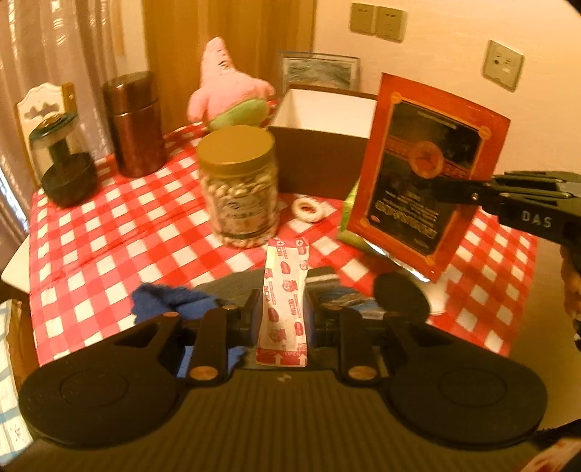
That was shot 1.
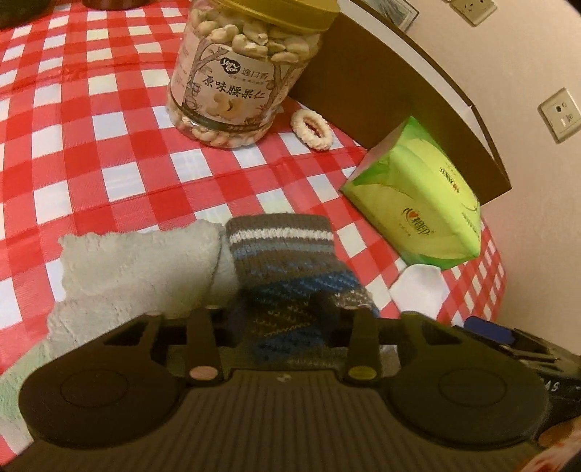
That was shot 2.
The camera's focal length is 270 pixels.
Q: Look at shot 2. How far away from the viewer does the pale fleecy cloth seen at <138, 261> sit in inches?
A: 5.6 inches
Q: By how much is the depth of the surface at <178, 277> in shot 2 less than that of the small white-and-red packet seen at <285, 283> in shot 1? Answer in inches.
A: 1.0 inches
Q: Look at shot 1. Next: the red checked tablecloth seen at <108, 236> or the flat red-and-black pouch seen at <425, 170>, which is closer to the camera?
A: the flat red-and-black pouch
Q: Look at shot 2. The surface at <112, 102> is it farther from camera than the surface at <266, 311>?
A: yes
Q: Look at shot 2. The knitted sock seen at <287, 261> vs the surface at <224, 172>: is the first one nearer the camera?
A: yes
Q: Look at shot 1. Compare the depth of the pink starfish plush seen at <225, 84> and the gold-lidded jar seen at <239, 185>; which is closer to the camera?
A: the gold-lidded jar
